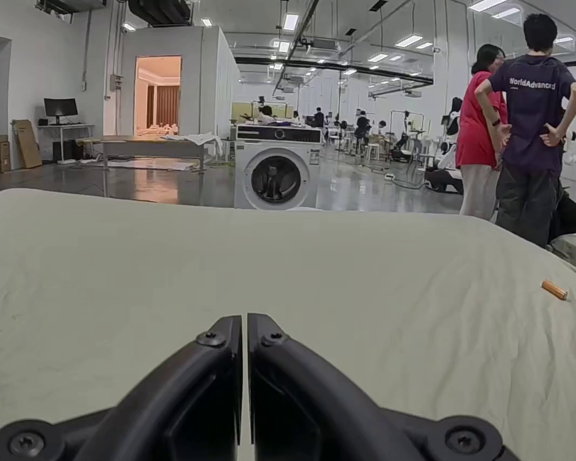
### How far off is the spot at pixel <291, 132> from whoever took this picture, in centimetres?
201.4 centimetres

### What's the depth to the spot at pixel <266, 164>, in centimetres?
217.4 centimetres

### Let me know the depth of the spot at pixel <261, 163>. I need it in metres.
2.145 metres

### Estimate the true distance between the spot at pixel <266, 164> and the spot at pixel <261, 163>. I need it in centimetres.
4.7 centimetres

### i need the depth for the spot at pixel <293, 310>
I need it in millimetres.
506 millimetres

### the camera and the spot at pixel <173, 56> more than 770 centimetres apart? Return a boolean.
false

